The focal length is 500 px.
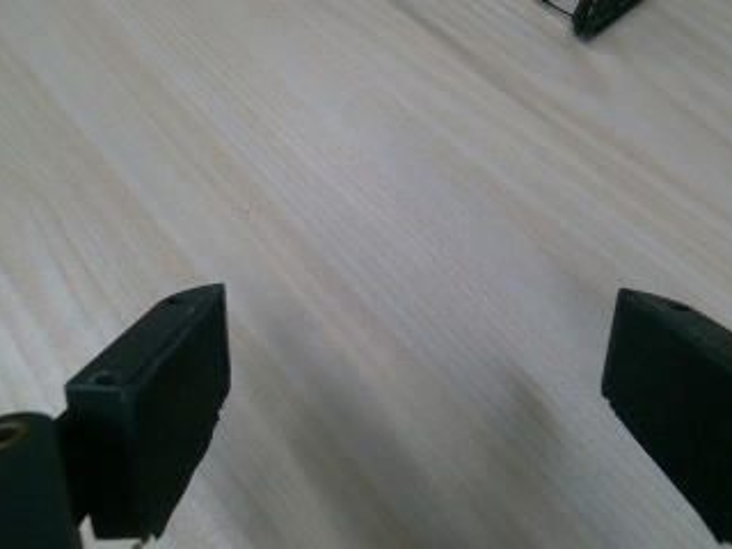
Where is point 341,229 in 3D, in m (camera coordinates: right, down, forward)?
(-0.007, -0.013, 0.141)

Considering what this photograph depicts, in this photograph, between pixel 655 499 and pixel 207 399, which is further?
pixel 655 499

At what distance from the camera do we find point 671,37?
0.544ft

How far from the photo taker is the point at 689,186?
0.145 meters

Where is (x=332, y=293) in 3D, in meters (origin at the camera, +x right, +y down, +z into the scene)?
(-0.009, 0.005, 0.134)

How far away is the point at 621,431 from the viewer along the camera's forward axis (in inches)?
4.74

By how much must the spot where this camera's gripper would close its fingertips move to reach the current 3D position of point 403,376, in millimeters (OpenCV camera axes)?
(0, 19, 13)

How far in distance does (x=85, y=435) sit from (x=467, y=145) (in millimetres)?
125

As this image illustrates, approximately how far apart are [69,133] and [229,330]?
0.277 feet

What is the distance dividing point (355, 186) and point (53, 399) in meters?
0.097

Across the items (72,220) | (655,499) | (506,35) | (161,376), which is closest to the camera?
(161,376)

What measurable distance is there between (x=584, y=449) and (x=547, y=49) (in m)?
0.126

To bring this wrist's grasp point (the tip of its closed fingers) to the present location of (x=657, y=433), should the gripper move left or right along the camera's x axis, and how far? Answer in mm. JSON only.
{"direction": "right", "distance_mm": 37}

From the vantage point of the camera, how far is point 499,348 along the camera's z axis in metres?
0.128

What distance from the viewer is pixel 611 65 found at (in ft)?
0.530

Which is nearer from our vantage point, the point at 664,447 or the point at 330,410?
the point at 664,447

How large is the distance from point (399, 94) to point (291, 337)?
3.31 inches

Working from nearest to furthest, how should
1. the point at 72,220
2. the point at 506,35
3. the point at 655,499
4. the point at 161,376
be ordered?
the point at 161,376 → the point at 655,499 → the point at 72,220 → the point at 506,35

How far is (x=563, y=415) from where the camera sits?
122mm

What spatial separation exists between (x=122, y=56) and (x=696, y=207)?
0.186 metres

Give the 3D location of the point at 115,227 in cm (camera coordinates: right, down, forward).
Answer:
(-7.1, -1.3, 14.2)

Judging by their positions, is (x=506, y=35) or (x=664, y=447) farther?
(x=506, y=35)

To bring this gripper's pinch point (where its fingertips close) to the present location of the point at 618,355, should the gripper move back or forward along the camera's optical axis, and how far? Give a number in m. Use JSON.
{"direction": "back", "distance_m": 0.025}

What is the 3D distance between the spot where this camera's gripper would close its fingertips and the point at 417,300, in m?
0.021

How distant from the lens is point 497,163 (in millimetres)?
148

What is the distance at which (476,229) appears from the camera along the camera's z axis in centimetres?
14.0

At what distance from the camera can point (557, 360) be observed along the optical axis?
0.127m
